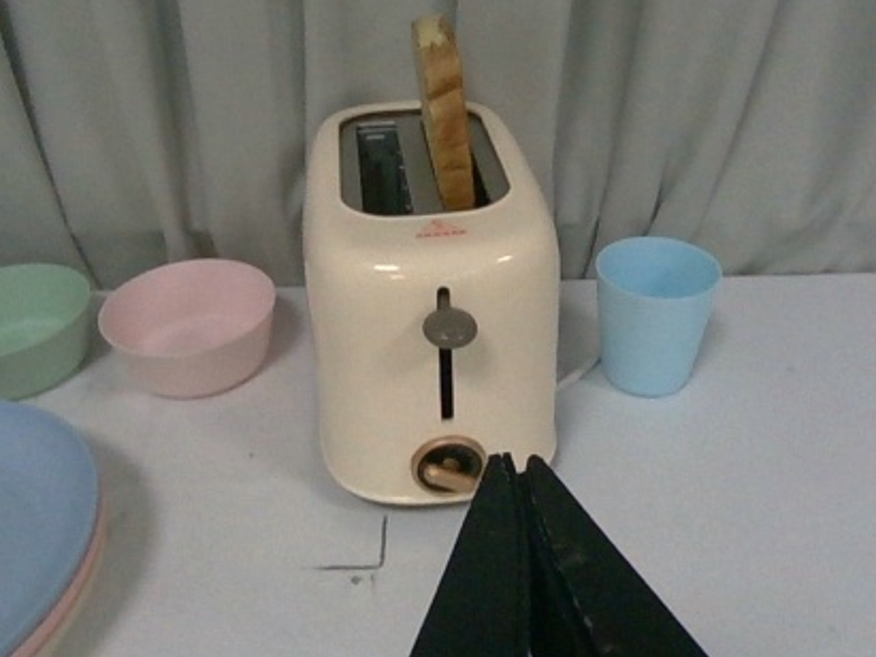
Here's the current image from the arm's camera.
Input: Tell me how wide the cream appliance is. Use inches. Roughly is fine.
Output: 5 inches.
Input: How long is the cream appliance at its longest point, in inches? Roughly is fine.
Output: 7 inches.
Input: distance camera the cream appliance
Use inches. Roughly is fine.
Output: 15 inches.
